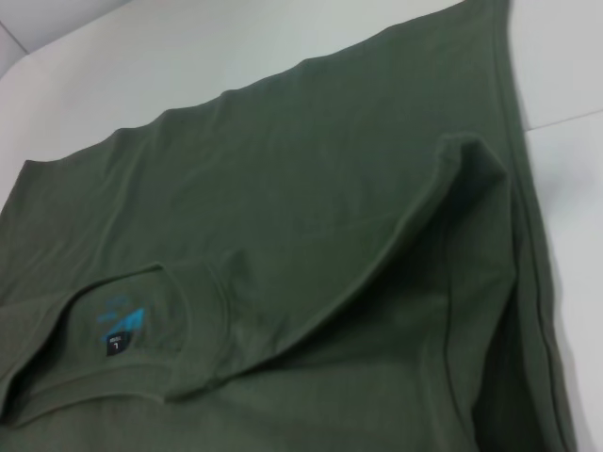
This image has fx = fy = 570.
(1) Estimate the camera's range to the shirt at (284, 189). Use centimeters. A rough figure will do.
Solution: 40 centimeters
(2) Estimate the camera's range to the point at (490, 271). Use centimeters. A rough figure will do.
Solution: 27 centimeters
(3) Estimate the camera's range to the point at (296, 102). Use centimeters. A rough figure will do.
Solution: 48 centimeters
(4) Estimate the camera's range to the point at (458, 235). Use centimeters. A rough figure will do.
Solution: 29 centimeters
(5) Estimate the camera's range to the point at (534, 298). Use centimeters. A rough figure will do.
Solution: 25 centimeters
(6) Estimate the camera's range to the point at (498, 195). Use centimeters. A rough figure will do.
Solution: 30 centimeters
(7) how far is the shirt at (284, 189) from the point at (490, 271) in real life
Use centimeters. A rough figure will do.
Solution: 17 centimeters
